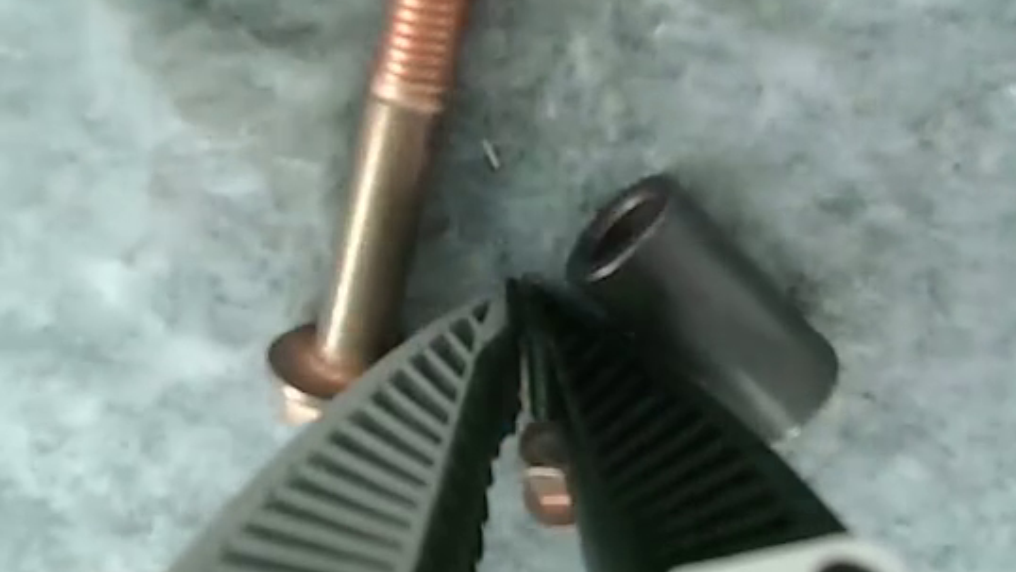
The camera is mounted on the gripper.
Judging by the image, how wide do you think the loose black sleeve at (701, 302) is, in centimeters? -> 1.6 cm
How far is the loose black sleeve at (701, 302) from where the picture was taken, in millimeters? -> 105 mm
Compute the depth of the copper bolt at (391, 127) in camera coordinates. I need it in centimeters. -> 10.1 cm
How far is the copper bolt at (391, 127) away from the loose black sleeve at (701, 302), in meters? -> 0.043 m
